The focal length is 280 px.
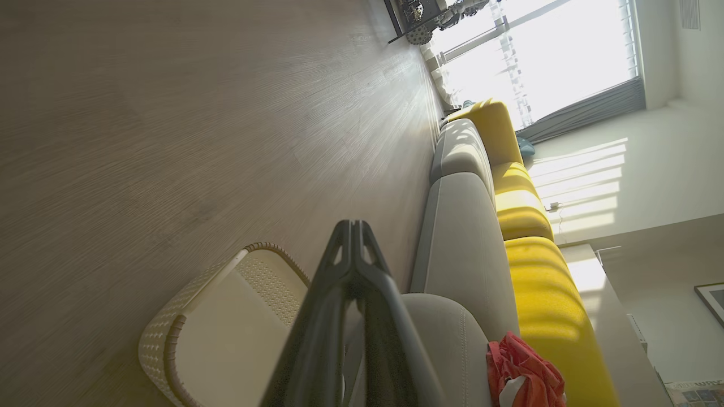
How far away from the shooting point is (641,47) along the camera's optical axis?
287.1 centimetres

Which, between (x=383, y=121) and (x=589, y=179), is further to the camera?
(x=589, y=179)

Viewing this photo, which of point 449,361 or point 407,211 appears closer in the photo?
point 449,361

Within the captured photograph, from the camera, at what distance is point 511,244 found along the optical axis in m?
1.863

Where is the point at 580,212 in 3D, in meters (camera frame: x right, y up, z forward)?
(1.863, -0.149, 2.280)

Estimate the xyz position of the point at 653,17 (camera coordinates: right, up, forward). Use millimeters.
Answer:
(3158, 1910, 2732)

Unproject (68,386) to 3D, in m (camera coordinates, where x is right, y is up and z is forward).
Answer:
(-0.355, -0.235, 0.311)

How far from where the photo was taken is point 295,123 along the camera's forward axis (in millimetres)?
856

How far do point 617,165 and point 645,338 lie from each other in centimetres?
167.4

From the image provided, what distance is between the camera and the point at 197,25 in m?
0.637

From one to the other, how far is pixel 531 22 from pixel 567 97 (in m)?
1.011

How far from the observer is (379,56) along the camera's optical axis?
1.840m

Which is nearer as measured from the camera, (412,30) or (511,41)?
(412,30)

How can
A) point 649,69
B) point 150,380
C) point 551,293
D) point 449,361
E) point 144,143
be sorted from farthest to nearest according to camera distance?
point 649,69
point 551,293
point 449,361
point 144,143
point 150,380

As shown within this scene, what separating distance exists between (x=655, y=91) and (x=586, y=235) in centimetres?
244.8

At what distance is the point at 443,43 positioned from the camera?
3476 mm

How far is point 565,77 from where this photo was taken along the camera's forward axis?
3267mm

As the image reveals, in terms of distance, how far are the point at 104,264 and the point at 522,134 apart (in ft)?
13.889

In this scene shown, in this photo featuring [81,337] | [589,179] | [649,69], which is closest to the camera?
[81,337]

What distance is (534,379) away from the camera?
0.515 metres

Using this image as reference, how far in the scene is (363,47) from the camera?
162.7cm

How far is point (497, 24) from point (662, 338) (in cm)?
335.6

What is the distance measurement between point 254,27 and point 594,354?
6.062 feet
